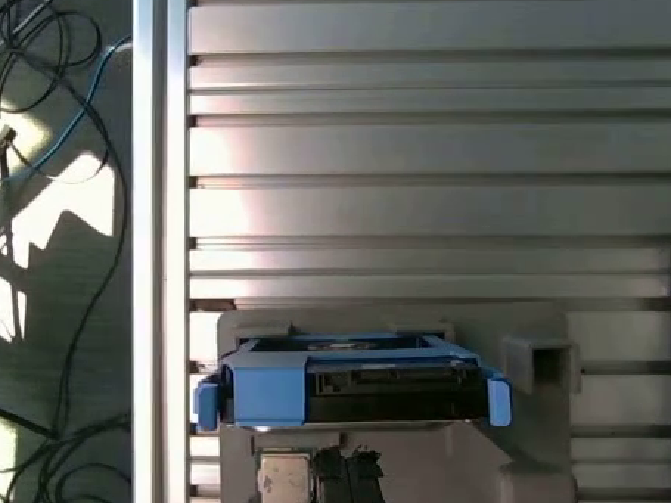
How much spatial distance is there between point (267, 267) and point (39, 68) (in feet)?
3.51

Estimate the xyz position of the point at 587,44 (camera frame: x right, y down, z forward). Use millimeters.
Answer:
(159, -131, 381)

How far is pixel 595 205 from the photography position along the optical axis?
37.7 cm

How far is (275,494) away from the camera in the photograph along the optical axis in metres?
0.34

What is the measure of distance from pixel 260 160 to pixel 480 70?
15.1 cm

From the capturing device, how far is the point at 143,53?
37.2 centimetres

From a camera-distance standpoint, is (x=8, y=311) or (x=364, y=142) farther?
(x=8, y=311)

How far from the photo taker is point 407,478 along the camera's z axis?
0.36m

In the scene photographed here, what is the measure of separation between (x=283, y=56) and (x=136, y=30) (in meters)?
0.10

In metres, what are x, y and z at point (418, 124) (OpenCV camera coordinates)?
(0.052, -0.080, 0.376)

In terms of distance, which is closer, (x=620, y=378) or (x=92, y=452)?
(x=620, y=378)

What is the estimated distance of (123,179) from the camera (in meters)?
1.18

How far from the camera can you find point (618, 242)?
1.234 ft

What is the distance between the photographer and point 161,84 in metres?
0.38

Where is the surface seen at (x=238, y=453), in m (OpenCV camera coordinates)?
(-0.060, 0.125, 0.354)

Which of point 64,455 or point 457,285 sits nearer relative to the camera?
point 457,285

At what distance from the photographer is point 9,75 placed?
1181 mm

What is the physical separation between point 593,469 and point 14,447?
1.17 metres

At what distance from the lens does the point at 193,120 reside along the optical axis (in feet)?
1.24

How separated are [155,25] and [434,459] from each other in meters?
0.33

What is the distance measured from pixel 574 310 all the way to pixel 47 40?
120.3 cm
